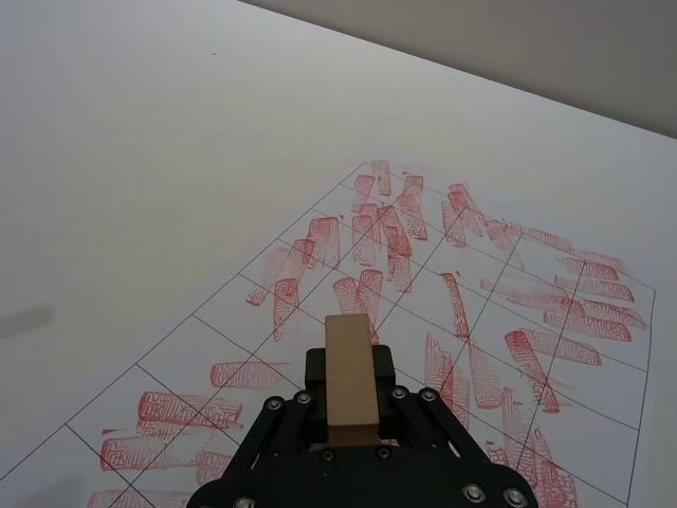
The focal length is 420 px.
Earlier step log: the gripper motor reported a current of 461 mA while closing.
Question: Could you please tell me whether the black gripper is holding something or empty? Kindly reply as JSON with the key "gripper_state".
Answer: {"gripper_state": "holding something"}

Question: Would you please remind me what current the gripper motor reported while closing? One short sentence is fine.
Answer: The gripper motor reported a current of 461 mA while closing.

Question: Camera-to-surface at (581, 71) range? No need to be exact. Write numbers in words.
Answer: thirty-seven centimetres

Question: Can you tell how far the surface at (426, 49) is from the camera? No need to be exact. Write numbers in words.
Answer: forty-three centimetres

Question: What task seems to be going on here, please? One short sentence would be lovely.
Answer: The robot seems to be stamping red marks onto a sheet of paper with a grid.

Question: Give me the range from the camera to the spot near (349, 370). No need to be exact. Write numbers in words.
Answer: fifteen centimetres

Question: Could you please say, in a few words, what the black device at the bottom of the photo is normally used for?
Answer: Gripping and holding objects

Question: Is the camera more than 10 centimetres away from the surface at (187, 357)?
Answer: yes

